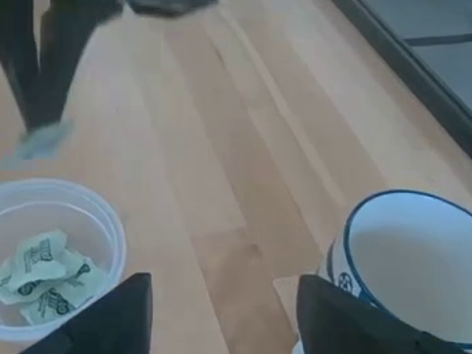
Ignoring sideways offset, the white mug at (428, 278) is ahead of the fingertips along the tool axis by 11.9 cm.
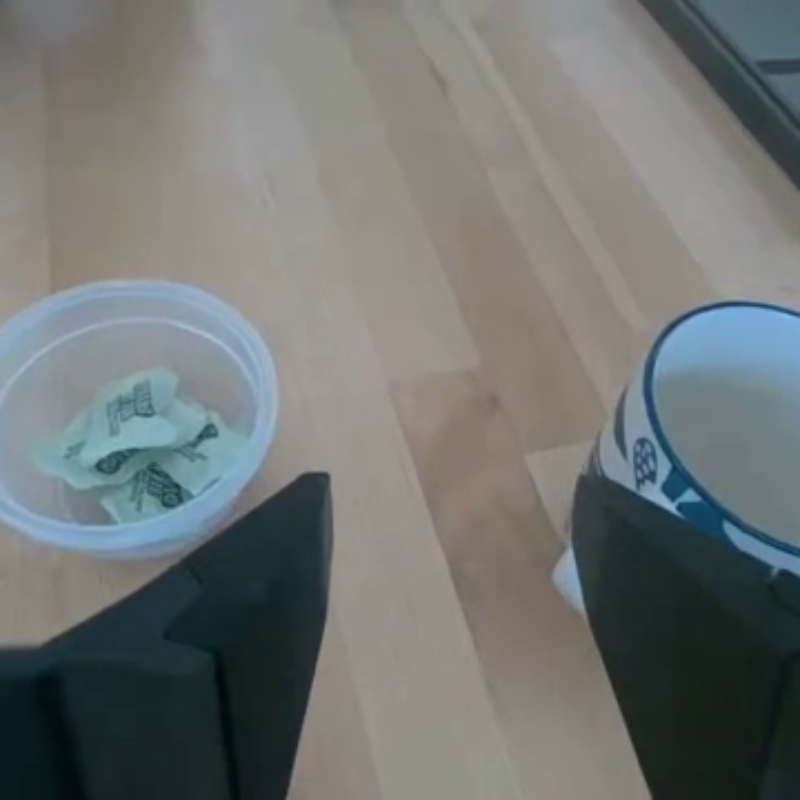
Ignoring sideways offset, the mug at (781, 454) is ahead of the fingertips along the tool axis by 12.1 cm.
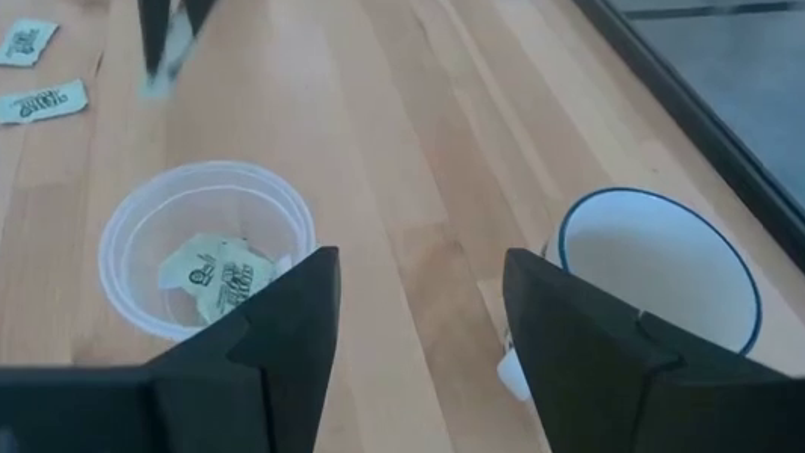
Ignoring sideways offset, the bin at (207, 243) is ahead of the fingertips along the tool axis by 16.4 cm.
